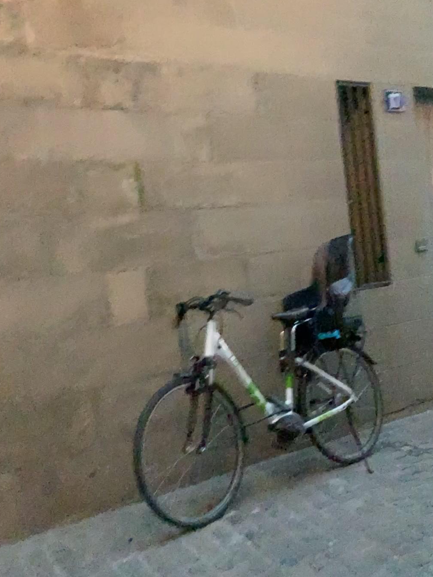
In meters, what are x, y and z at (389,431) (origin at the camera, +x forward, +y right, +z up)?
(4.47, 1.13, -0.94)

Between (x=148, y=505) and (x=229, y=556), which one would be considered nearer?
(x=229, y=556)

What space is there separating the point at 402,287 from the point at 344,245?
0.75 metres

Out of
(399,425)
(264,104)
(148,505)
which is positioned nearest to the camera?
(148,505)

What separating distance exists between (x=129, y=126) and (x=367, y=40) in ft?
7.00

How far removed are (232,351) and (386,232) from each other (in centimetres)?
163

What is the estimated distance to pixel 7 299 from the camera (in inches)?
127

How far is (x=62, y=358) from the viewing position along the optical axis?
337 cm

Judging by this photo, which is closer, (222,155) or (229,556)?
(229,556)

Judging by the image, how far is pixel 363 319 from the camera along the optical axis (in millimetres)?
4789

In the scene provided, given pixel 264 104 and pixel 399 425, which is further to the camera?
pixel 399 425

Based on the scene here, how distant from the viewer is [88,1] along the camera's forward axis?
3.52m

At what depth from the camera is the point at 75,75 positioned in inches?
136

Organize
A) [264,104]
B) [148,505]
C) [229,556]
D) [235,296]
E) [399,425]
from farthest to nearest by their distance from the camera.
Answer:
[399,425]
[264,104]
[235,296]
[148,505]
[229,556]

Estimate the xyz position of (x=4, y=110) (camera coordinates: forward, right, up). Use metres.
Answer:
(3.23, -1.02, 0.86)

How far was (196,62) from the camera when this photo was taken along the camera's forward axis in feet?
12.9

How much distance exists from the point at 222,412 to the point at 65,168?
64.3 inches

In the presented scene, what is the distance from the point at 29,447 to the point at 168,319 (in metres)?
0.99

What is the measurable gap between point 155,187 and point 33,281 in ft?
2.88

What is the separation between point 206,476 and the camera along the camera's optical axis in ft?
12.7

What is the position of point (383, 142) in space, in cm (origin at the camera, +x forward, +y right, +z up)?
(488, 120, 105)

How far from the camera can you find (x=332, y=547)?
295 cm

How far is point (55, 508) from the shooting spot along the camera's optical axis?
3.31m
